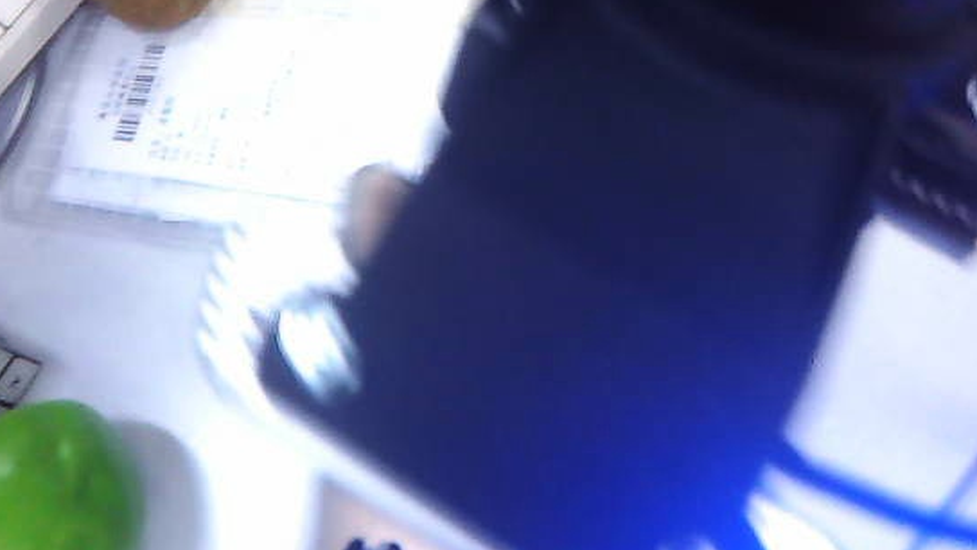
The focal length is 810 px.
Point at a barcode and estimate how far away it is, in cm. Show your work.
Position in the image: (137, 97)
Edge pixels: (123, 141), (155, 43)
Size in pixels = √((155 - 123)² + (141 - 43)²) = 103 px
Physical size ≈ 4.7 cm
Distance from the camera = focal length × physical size / size in pixels = 810 × 4.7 / 103 = 37.0 cm
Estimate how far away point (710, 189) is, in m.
0.09
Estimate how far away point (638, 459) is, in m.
0.08
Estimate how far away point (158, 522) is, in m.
0.30
